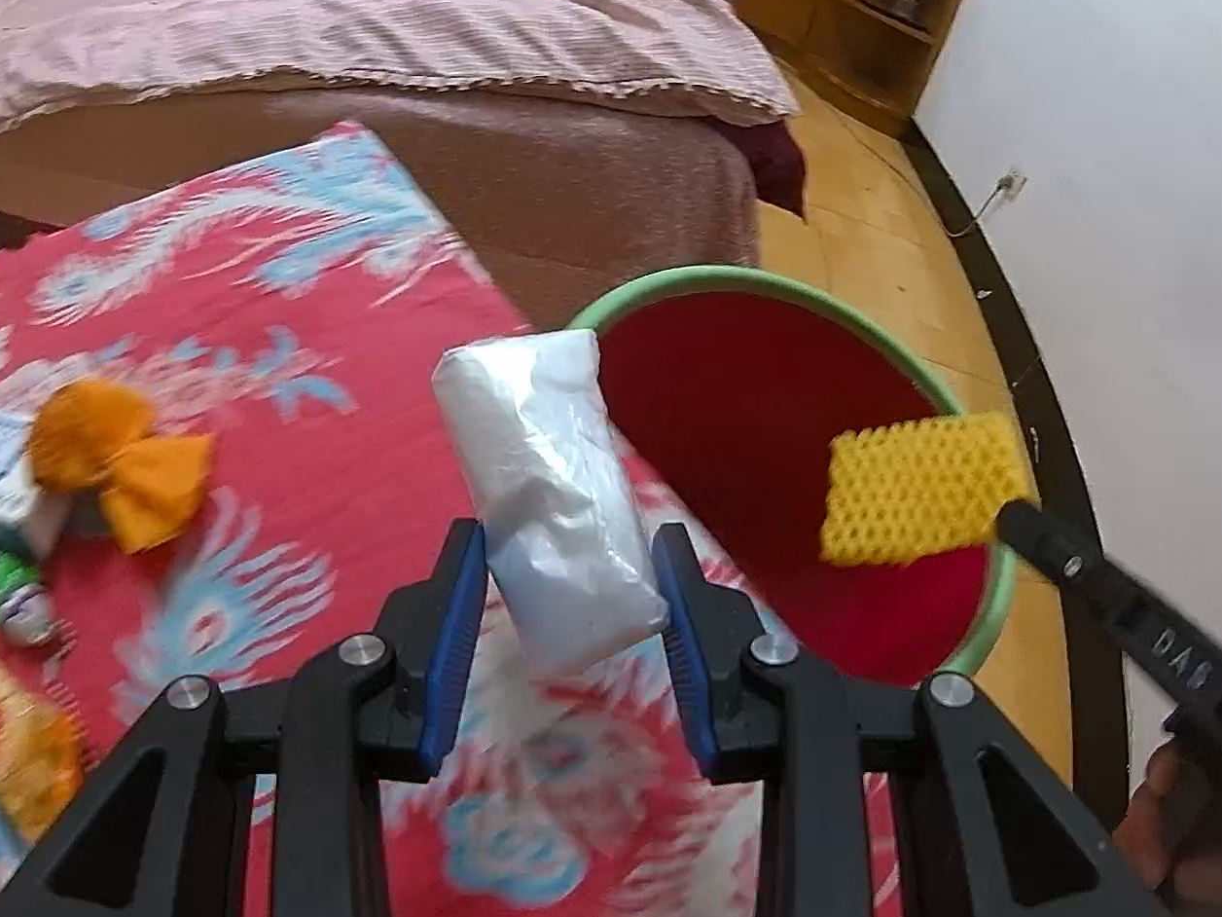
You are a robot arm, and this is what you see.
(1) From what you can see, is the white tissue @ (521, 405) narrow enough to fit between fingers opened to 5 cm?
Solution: yep
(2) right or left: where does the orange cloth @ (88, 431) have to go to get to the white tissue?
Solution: right
